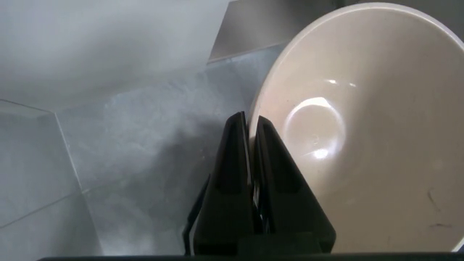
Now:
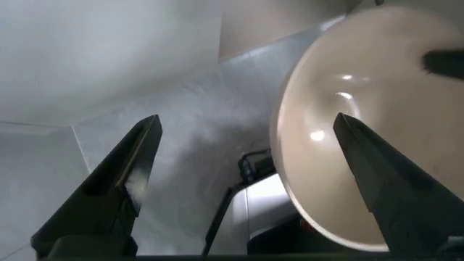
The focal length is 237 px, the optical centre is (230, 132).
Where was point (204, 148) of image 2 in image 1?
[186, 142]
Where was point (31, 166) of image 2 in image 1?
[20, 147]
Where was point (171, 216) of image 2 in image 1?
[150, 205]
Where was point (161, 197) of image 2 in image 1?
[142, 186]
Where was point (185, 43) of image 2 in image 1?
[186, 44]
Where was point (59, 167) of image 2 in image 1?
[44, 151]
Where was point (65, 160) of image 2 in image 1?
[49, 145]
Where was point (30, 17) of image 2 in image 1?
[84, 11]
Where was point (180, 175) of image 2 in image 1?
[161, 166]
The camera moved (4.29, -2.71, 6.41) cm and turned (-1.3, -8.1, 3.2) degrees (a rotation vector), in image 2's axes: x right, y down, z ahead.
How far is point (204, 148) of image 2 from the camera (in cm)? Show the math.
In image 1: (186, 142)
Lens distortion: small
With the camera's turn undone = (186, 142) rotated by (1.3, 8.1, -3.2) degrees = (220, 138)
Shift in x = 220 - 204 = 16 px
Pixels from centre = 220 - 230 = -10 px
Depth = (focal length × move right - pixels from centre × move ahead) / shift = (237 × 4.29 - (-10) × 6.41) / 16 = (1016.73 - (-64.1)) / 16 = 1080.83 / 16 = 67.6 cm
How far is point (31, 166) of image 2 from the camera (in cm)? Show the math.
In image 1: (20, 147)
Lens distortion: small
With the camera's turn undone = (20, 147) rotated by (1.3, 8.1, -3.2) degrees = (75, 150)
Shift in x = 75 - 31 = 44 px
Pixels from centre = 75 - 230 = -155 px
Depth = (focal length × move right - pixels from centre × move ahead) / shift = (237 × 4.29 - (-155) × 6.41) / 44 = (1016.73 - (-993.55)) / 44 = 2010.28 / 44 = 45.7 cm
